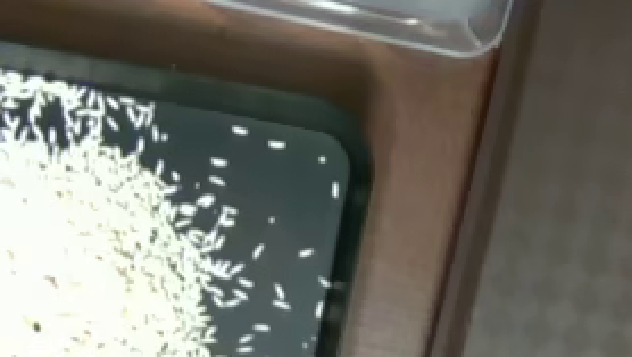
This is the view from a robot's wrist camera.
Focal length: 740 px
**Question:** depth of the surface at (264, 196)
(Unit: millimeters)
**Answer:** 316 millimeters

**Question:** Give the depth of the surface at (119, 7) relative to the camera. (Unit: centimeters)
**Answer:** 32.3 centimeters

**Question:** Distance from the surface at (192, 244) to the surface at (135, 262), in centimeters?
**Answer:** 2.3 centimeters

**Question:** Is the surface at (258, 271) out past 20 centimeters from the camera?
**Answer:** Yes

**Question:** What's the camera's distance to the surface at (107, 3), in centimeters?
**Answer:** 32.3 centimeters

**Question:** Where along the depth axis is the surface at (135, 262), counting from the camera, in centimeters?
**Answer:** 31.9 centimeters

